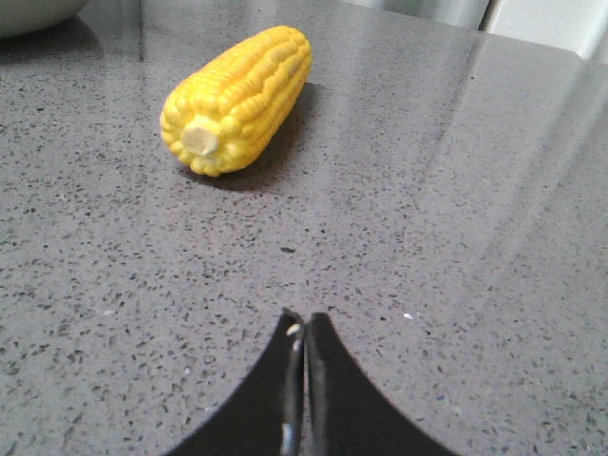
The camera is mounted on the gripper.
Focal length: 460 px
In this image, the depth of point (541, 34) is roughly 59 centimetres.
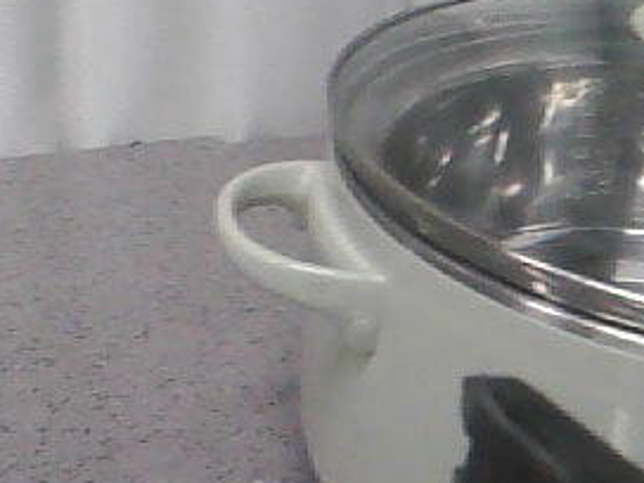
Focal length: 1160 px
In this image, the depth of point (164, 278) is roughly 56 centimetres.
